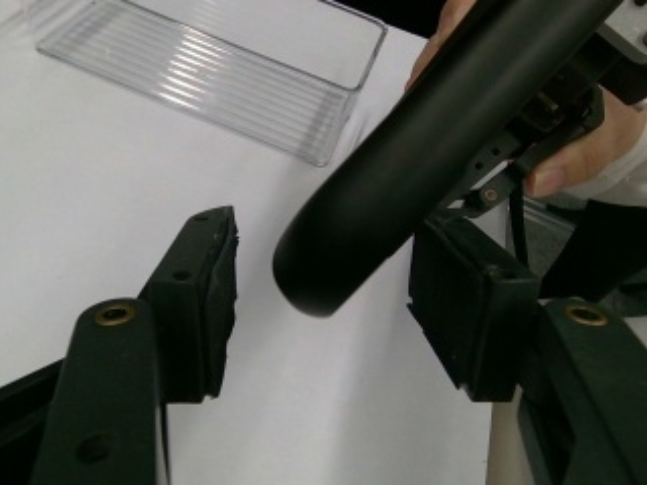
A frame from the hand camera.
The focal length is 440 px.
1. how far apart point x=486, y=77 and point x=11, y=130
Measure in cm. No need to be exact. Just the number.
32
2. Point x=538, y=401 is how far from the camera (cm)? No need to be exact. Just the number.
8
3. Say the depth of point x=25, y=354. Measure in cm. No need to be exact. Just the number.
21
